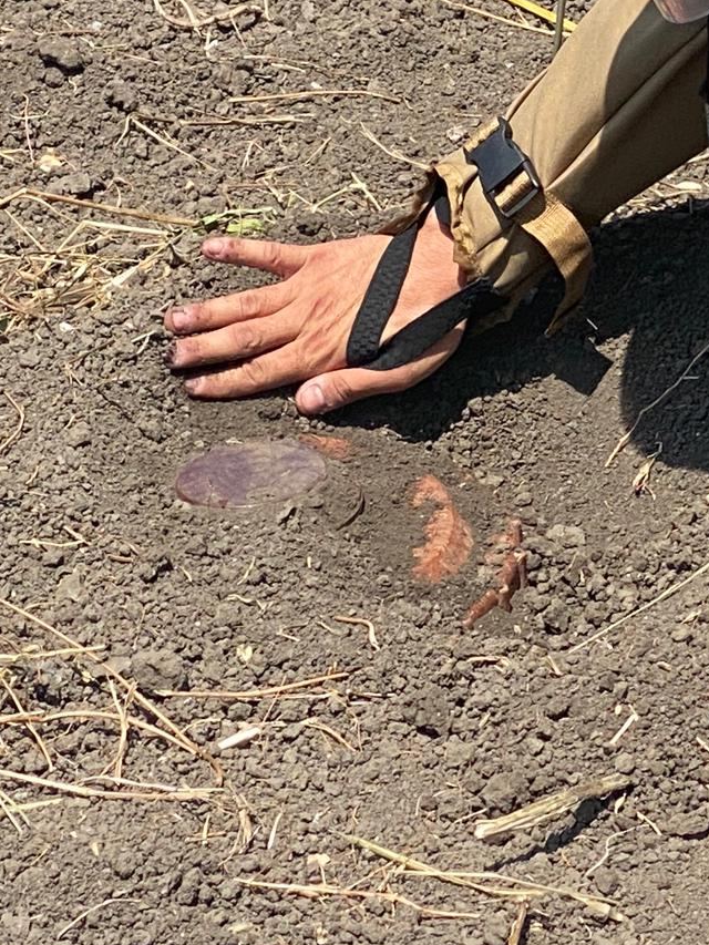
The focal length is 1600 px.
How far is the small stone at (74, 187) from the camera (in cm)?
287.5
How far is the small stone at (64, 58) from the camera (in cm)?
301.4
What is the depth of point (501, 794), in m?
2.074
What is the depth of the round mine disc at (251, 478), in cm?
249.6
